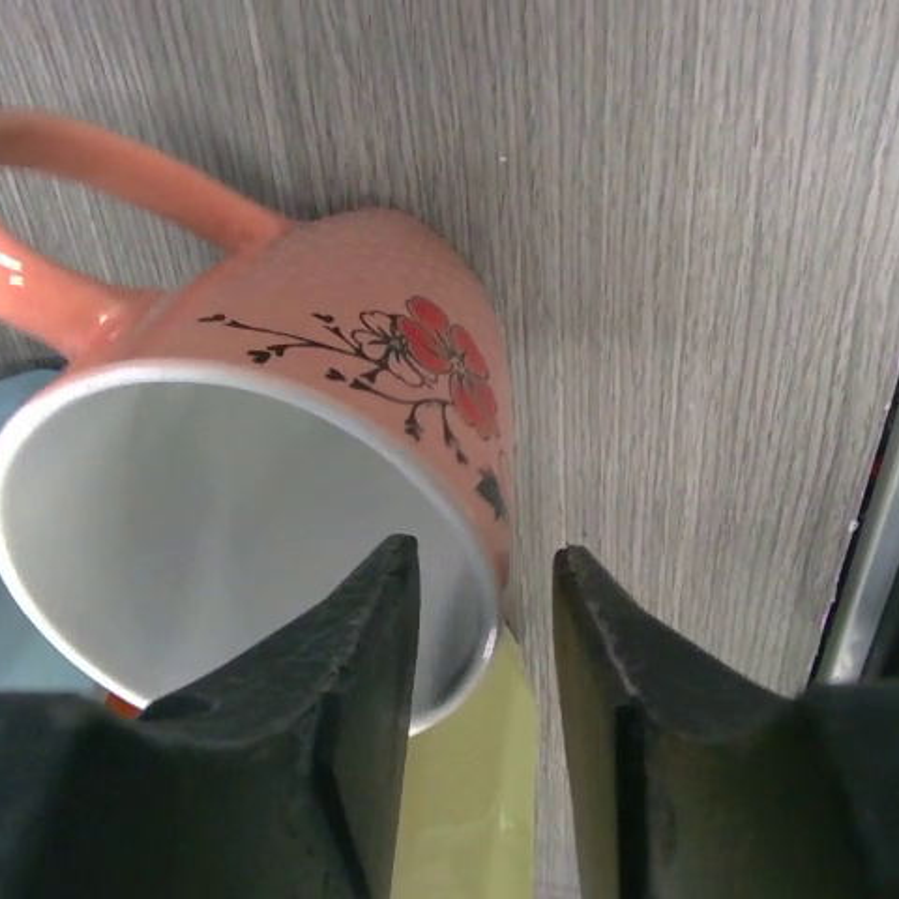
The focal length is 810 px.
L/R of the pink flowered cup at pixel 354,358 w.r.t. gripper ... left
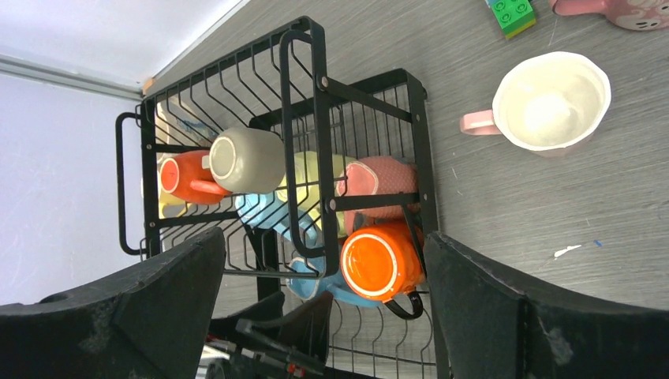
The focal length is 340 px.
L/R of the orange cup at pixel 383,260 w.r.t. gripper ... right
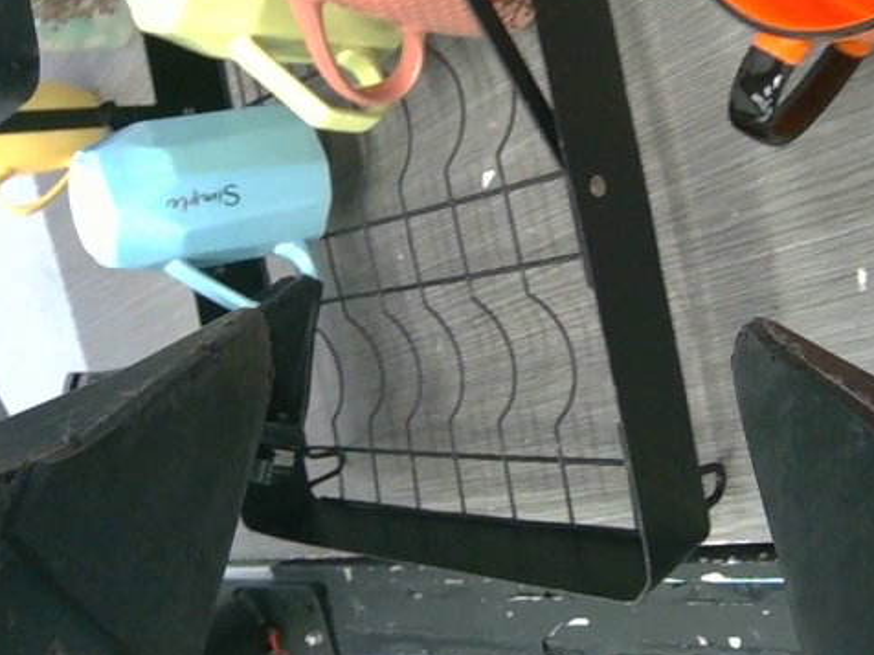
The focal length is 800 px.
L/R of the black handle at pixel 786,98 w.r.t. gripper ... right
